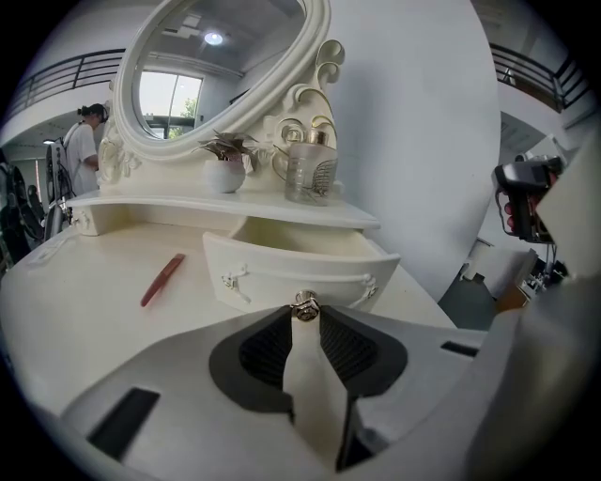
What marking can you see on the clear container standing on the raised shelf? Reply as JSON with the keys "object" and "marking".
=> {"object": "clear container", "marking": "dark printed lettering or label on its side"}
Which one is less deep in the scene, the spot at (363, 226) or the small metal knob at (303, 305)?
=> small metal knob at (303, 305)
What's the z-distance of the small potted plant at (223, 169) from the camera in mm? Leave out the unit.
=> 157
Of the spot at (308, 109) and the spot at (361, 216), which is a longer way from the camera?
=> spot at (308, 109)
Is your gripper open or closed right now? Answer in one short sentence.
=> Your question is about my gripper, and its jaws are nearly closed, with the tips together at a small metal knob.
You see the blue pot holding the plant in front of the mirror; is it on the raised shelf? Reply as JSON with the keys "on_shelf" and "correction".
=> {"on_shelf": true, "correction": "The pot is white, not blue."}
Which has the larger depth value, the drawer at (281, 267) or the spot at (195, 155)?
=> spot at (195, 155)
